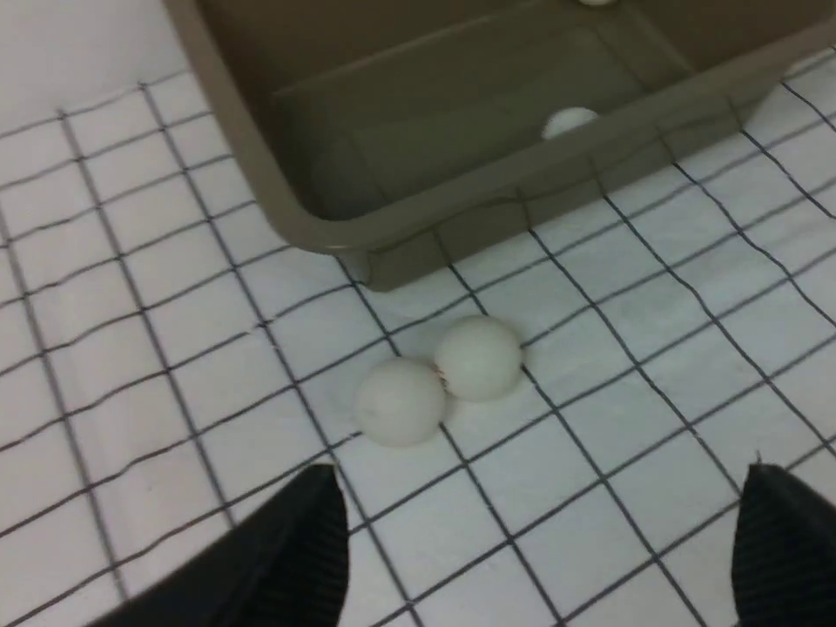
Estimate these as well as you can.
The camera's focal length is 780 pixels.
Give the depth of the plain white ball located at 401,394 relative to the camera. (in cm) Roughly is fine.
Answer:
33 cm.
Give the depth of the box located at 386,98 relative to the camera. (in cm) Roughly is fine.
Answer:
48 cm.
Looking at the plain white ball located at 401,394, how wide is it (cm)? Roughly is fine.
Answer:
4 cm.
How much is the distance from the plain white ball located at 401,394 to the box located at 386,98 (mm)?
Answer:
223 mm.
